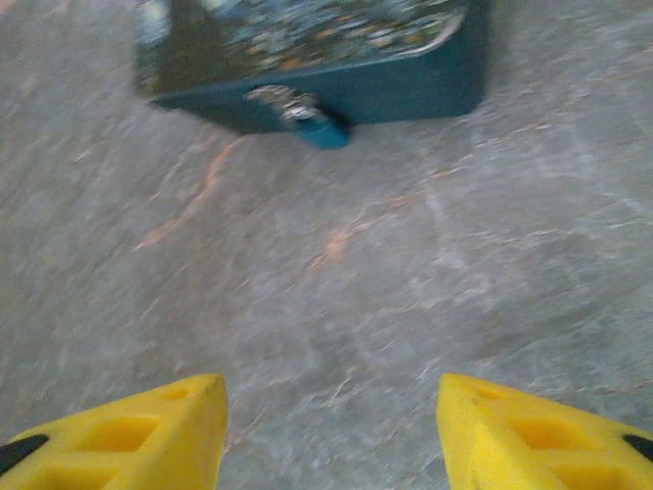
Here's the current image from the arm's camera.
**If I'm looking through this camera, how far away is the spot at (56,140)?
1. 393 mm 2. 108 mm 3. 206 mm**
1

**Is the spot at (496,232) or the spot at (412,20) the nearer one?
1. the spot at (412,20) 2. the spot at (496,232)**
1

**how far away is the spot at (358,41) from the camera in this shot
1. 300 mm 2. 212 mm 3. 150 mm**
3

